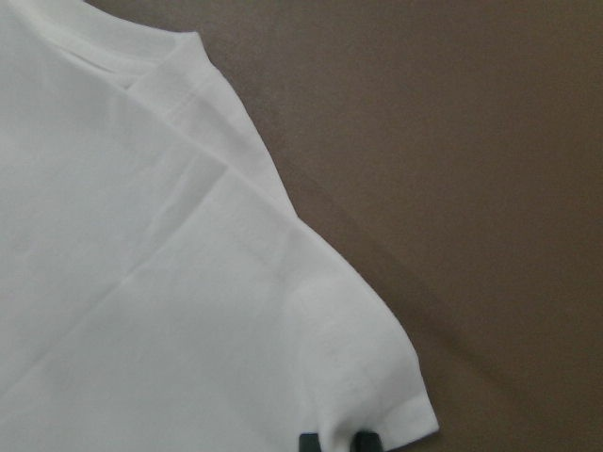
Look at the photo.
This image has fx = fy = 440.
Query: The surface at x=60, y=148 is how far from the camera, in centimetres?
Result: 19.5 cm.
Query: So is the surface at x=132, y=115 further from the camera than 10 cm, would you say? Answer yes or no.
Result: Yes.
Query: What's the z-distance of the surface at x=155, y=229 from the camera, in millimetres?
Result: 181 mm.
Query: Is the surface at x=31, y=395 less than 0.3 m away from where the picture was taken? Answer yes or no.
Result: Yes.
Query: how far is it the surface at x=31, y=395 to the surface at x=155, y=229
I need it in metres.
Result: 0.079 m.
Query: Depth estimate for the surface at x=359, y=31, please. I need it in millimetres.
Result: 198 mm.
